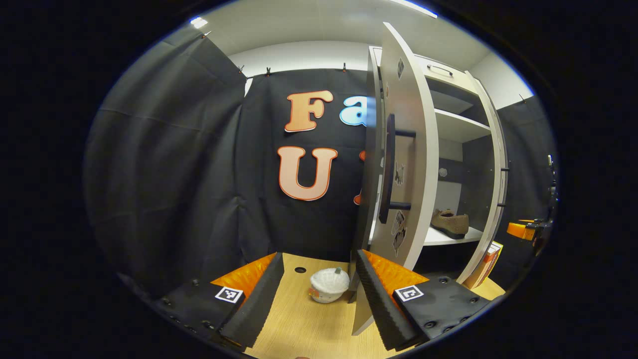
From this vantage point, how far off is the surface at x=375, y=115? Answer in a sentence.
From the lens, the surface at x=375, y=115 is about 42.1 cm away.
Can you tell me which is farther away, the brown suede shoe at x=450, y=223 or the surface at x=257, y=223? Answer in a sentence.
Comparing the brown suede shoe at x=450, y=223 with the surface at x=257, y=223, the object at greater depth is the surface at x=257, y=223.
How far back from the lens is the bowl at x=329, y=285? Answer in a sentence.
The camera sees the bowl at x=329, y=285 at a depth of 44.0 cm.
If I'm looking through this camera, how far away is the surface at x=239, y=74? Answer in a sentence.
The surface at x=239, y=74 sits 76.1 cm from the camera.
What's the distance from my viewpoint to the surface at x=217, y=183? Answer in a sentence.
The camera's distance to the surface at x=217, y=183 comes out to 74.5 cm.
